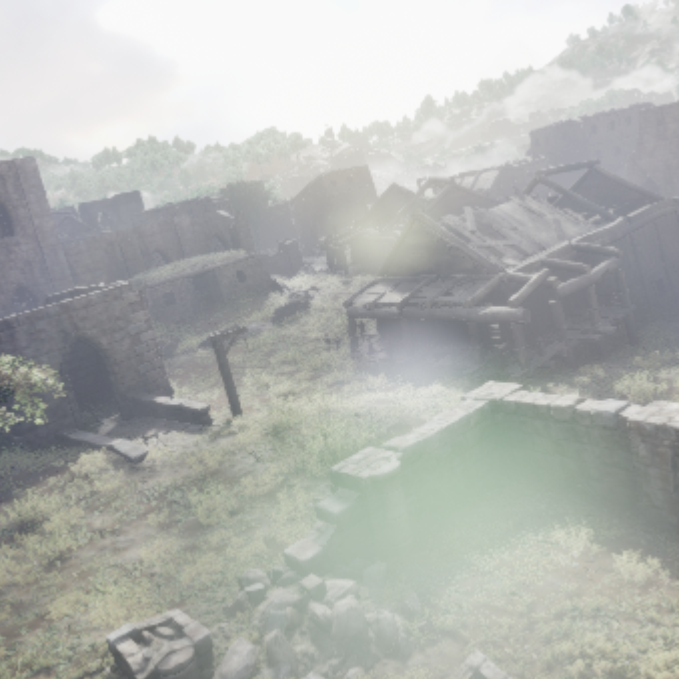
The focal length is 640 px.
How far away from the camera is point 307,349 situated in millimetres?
35093

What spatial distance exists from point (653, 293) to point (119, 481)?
1058 inches

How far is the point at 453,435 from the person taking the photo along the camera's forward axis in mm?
16315

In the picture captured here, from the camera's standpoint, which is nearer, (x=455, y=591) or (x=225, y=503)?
(x=455, y=591)

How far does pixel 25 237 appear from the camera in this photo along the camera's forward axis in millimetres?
43812

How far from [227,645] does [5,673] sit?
4162mm

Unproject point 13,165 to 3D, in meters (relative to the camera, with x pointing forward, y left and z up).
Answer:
(43.24, 21.17, 11.55)

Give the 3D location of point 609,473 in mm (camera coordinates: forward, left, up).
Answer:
(15032, -6488, -3173)

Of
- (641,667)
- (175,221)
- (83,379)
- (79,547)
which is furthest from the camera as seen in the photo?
(175,221)

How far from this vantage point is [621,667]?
10.3 meters

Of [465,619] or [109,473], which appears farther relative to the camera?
[109,473]

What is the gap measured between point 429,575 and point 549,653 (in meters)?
3.27

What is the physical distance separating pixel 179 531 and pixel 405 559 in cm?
630

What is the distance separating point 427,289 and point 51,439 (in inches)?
646

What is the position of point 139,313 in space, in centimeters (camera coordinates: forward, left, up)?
(2711, 811, 116)

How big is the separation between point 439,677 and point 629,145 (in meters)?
68.2

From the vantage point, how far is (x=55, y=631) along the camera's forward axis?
13841 millimetres

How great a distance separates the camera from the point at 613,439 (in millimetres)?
14648

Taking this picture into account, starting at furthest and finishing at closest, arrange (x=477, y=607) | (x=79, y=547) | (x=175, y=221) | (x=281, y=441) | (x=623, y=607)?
(x=175, y=221) > (x=281, y=441) > (x=79, y=547) > (x=477, y=607) > (x=623, y=607)

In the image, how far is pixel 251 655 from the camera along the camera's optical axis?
11681 millimetres

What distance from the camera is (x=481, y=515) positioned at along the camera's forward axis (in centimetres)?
1563

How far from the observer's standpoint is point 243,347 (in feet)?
121

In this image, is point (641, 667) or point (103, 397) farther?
point (103, 397)
